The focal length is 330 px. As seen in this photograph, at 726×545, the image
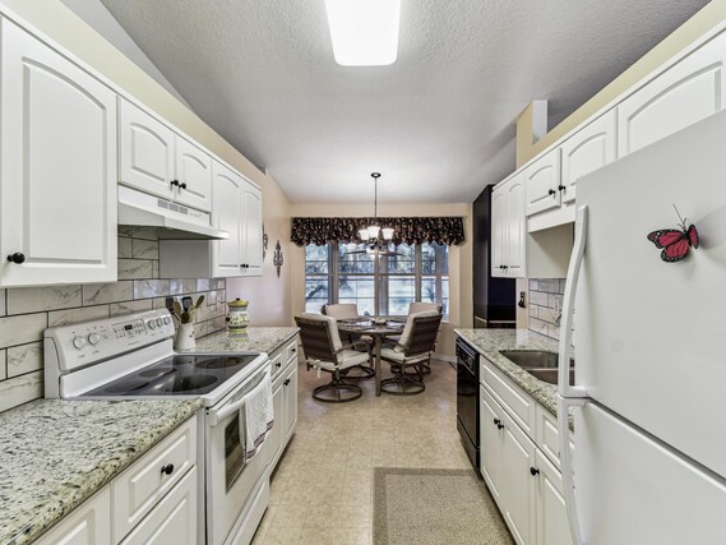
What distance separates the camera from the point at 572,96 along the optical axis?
2.29 metres

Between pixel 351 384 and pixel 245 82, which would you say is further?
pixel 351 384

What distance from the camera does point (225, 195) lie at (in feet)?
7.50

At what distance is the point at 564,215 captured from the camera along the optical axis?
1.61 metres

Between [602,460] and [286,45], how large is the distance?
237 cm

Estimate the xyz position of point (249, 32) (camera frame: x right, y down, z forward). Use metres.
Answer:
(-0.63, -1.35, 1.89)

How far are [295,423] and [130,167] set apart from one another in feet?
7.12

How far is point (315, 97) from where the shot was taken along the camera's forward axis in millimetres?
2496

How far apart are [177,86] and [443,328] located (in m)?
4.24

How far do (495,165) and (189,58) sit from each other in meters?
2.96

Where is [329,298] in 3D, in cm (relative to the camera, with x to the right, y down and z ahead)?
(-52, 42, 542)

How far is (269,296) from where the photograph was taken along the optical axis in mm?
3948

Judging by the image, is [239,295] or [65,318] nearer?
[65,318]

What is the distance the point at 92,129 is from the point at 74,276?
506mm

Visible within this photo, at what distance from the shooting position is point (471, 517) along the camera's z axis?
1811 millimetres

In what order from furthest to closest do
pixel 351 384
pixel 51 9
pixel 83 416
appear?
1. pixel 351 384
2. pixel 51 9
3. pixel 83 416

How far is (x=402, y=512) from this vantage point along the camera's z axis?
188 cm

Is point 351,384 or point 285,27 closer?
point 285,27

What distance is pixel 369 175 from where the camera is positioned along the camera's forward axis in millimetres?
3971

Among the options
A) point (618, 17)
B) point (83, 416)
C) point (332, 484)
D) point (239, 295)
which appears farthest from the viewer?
point (239, 295)

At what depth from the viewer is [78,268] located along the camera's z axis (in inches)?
43.7

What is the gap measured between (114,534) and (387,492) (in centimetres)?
160

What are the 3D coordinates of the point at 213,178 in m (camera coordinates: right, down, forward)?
(-0.93, -0.60, 2.13)
